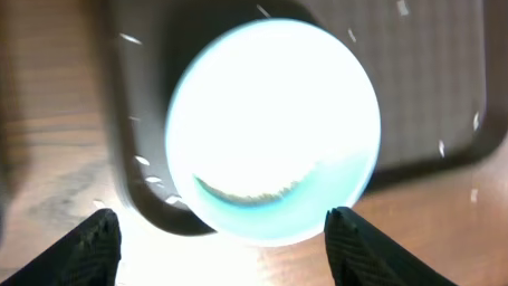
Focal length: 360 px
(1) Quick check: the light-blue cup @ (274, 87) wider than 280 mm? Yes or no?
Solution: No.
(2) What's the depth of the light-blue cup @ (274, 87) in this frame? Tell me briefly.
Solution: The distance between the lens and the light-blue cup @ (274, 87) is 219 mm.
